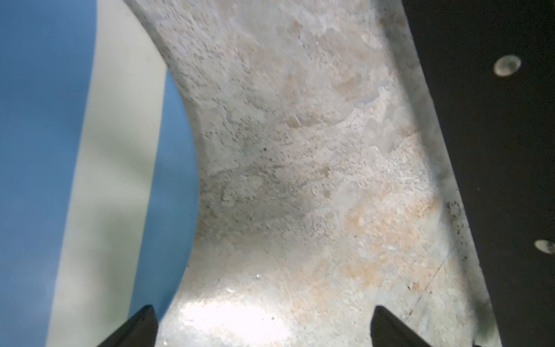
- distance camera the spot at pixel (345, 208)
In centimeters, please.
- The spot at pixel (345, 208) sits about 14.8 cm away.
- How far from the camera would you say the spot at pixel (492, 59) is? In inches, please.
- Depth: 4.4 in.
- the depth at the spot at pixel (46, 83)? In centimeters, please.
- Looks like 8.5 cm.
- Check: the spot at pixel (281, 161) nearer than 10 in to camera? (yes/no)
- Yes
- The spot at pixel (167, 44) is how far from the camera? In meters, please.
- I'd estimate 0.105 m.
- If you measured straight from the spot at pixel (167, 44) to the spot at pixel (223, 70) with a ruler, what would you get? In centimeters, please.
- About 2.7 cm.
